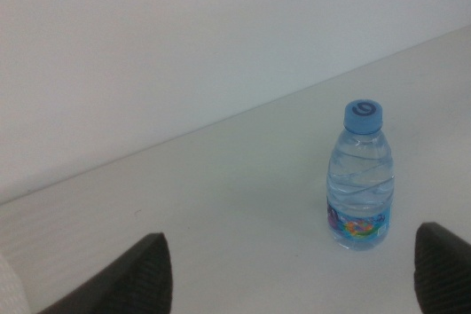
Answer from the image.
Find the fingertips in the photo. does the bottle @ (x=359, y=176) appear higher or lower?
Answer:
higher
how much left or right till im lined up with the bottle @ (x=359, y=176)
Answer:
2.4 in to the right
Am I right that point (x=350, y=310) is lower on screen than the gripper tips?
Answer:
yes
